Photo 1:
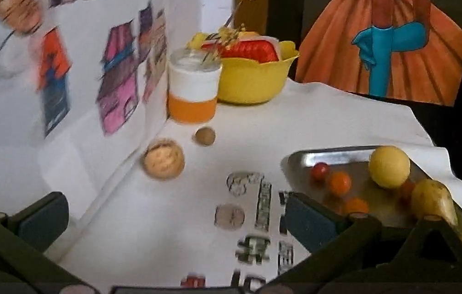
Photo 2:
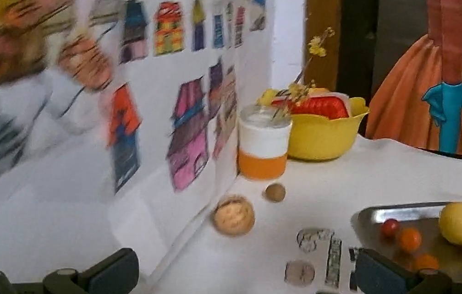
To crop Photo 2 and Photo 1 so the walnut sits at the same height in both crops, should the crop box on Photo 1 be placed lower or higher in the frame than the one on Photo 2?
Higher
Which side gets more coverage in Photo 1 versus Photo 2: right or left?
Right
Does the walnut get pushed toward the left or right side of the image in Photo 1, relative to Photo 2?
Left
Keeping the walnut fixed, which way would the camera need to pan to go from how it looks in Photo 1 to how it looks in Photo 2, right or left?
Left
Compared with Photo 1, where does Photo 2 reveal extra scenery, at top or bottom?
Top
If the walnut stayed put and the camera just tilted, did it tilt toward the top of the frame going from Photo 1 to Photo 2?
Yes
